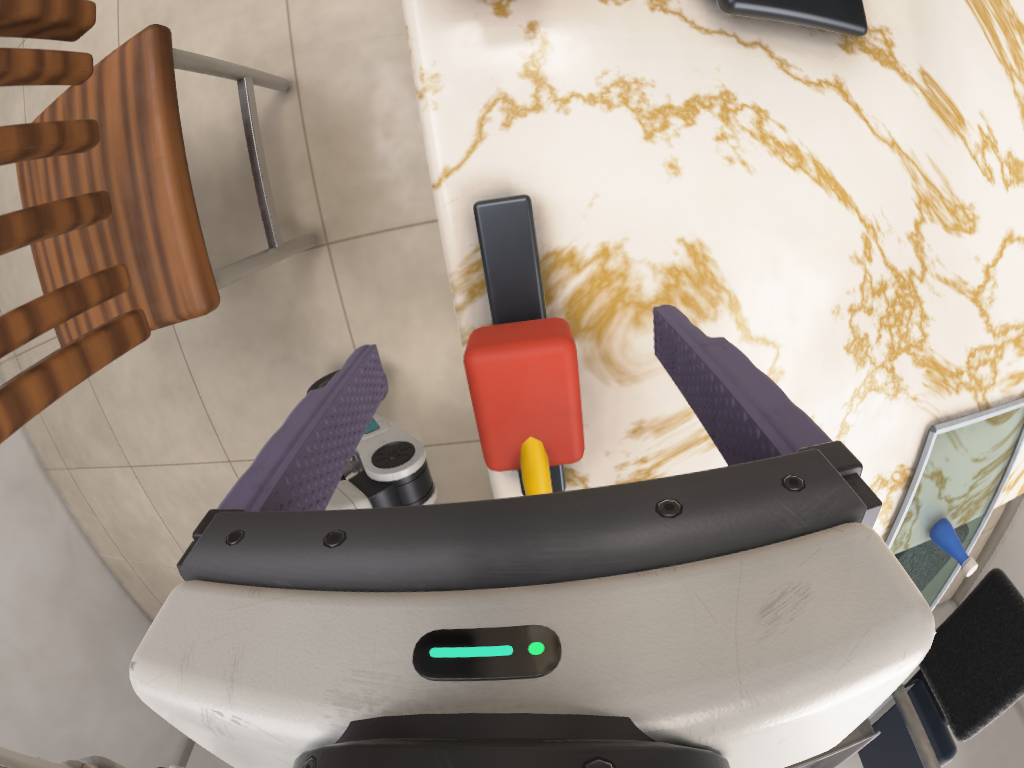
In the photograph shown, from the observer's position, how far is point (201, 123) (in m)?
0.853

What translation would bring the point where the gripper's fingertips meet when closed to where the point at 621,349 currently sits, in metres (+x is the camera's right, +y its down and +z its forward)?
(0.075, -0.007, 0.103)

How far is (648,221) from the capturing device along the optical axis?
271 millimetres

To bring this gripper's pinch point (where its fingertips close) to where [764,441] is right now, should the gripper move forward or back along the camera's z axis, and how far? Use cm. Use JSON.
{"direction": "back", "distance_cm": 10.7}

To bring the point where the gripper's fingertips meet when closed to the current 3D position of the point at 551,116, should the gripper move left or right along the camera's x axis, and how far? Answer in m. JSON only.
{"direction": "right", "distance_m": 0.022}

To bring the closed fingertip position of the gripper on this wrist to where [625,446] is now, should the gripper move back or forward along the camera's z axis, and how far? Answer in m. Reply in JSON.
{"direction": "forward", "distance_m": 0.139}

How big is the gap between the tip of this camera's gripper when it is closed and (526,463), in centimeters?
7.5

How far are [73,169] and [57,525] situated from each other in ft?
7.380

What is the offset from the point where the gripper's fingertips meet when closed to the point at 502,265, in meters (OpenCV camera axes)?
(-0.007, -0.055, 0.059)

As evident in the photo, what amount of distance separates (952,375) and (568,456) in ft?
1.400

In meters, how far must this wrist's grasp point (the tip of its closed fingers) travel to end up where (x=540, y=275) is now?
0.082

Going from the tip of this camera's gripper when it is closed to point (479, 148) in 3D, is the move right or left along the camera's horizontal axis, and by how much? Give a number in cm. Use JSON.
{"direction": "left", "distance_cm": 2.2}

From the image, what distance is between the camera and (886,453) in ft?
1.153

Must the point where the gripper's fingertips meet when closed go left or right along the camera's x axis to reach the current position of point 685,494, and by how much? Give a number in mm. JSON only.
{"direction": "right", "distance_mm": 28}

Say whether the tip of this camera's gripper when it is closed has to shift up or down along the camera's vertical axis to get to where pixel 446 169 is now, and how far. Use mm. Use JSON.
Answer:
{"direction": "up", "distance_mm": 117}

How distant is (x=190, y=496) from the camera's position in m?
1.411

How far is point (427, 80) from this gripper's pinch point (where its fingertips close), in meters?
0.180

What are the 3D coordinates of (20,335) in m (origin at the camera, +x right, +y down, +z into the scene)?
(-0.437, -0.043, 0.231)

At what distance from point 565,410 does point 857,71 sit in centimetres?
33.1

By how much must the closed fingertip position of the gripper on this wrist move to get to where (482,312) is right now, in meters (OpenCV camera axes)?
(-0.021, -0.031, 0.093)
